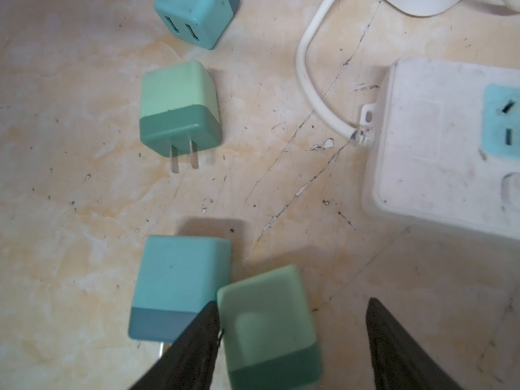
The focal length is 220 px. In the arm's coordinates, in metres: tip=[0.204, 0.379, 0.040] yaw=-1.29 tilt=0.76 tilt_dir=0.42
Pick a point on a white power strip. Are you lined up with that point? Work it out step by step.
White power strip: pixel (501, 180)
Going straight down, the gripper lands at: (288, 312)
Error right in the image ~ 0.095 m
Error up in the image ~ 0.053 m
Image right, in the arm's axes = (cos(yaw), sin(yaw)) = (cos(-1.29), sin(-1.29)) = (0.277, -0.961)
Image up, in the arm's axes = (-sin(yaw), cos(yaw)) = (0.961, 0.277)
Move = error right * image right + error up * image up = 0.095 * (0.277, -0.961) + 0.053 * (0.961, 0.277) = (0.077, -0.077) m
Goal = tip + move = (0.204, 0.379) + (0.077, -0.077) = (0.281, 0.302) m
Length of the move = sqrt(0.077**2 + (-0.077)**2) = 0.109 m
Lined up (within 0.02 m)? 0.109 >= 0.02, so no
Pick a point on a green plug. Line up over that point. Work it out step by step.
Green plug: pixel (178, 122)
Going straight down, the gripper lands at: (288, 312)
Error right in the image ~ -0.062 m
Error up in the image ~ 0.092 m
Image right, in the arm's axes = (cos(yaw), sin(yaw)) = (cos(-1.29), sin(-1.29)) = (0.277, -0.961)
Image up, in the arm's axes = (-sin(yaw), cos(yaw)) = (0.961, 0.277)
Move = error right * image right + error up * image up = -0.062 * (0.277, -0.961) + 0.092 * (0.961, 0.277) = (0.071, 0.085) m
Goal = tip + move = (0.204, 0.379) + (0.071, 0.085) = (0.275, 0.464) m
Length of the move = sqrt(0.071**2 + 0.085**2) = 0.111 m
Lined up already (within 0.02 m)? 0.111 >= 0.02, so no
